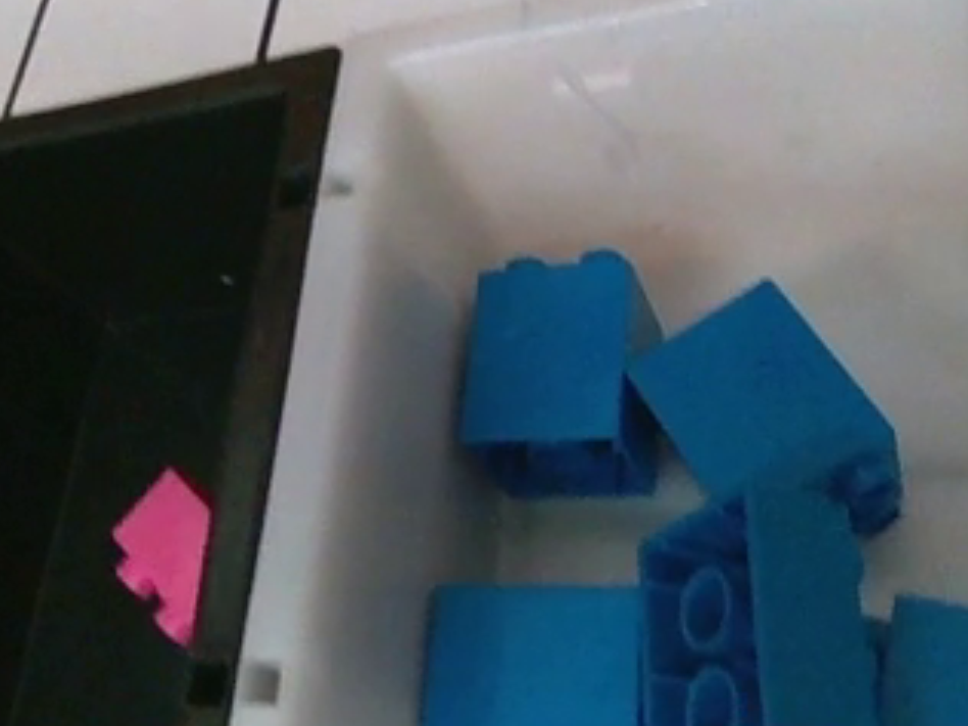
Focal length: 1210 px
[request] For a robot that picked up the white bin located at x=847, y=121, which way would it carry it to reach the blue brick located at x=534, y=663, left or right in the frame?
Options: right | left
[reply] left
[request] Measured from the camera, is the black bin located at x=62, y=317 closer or farther than the blue brick located at x=534, y=663?
Options: farther | closer
[reply] farther
[request] With the gripper camera view in mind, would the blue lego located at x=552, y=412 be narrower than 7 centimeters?
Options: Yes | No
[reply] Yes
[request] For reaching the blue lego located at x=552, y=412, does the white bin located at x=847, y=121 go up or down in the picture?
Options: down | up
[reply] down
[request] The blue brick located at x=534, y=663 is where the black bin located at x=62, y=317 has to end up. Which way does it move, left or right?
Options: left | right
[reply] right
[request] To get the white bin located at x=847, y=121 onto the blue brick located at x=534, y=663, is the required image direction down or up?
Options: down | up
[reply] down
